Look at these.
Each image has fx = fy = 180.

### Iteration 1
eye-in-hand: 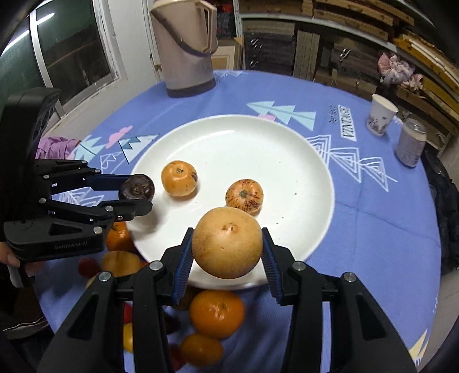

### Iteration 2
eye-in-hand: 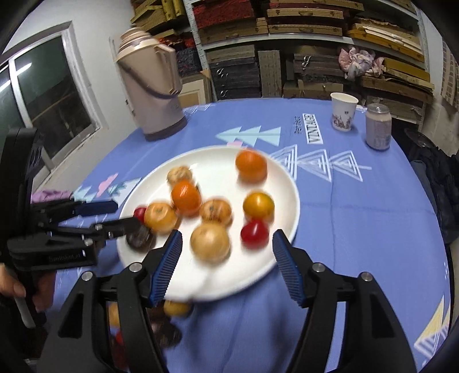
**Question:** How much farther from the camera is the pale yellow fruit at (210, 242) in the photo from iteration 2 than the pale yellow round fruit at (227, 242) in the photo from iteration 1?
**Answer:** 8.2 cm

